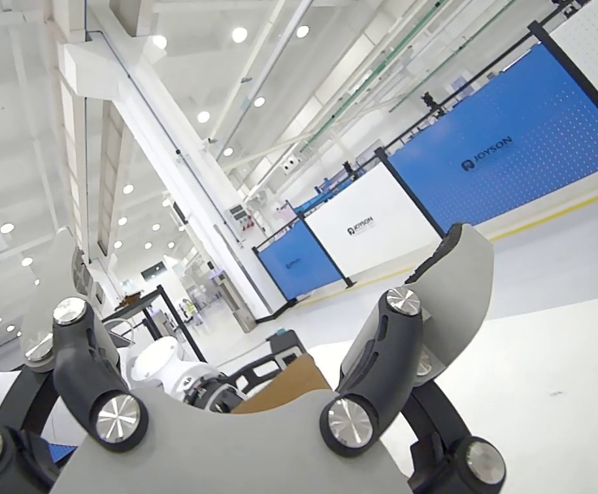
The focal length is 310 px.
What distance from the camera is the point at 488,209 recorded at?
278.5 cm

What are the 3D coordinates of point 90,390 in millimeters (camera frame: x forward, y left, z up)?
(61, 43, -30)

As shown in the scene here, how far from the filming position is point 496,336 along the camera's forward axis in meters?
0.454

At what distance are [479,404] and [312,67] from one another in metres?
5.613

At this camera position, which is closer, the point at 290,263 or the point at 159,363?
the point at 159,363

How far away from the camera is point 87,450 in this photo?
0.052m

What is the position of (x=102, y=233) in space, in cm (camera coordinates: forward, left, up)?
(509.6, 348.9, 18.3)

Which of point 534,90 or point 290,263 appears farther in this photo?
point 290,263

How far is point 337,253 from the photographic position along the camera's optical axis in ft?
12.568

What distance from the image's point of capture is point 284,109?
17.874ft

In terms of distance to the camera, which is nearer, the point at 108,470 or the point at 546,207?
the point at 108,470

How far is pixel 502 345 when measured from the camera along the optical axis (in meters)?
0.428

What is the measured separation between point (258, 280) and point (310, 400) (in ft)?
13.033

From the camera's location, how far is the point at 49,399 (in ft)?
0.250

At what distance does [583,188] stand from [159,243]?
17.379 ft

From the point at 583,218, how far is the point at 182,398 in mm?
2611

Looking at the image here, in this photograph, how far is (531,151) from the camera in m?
2.463
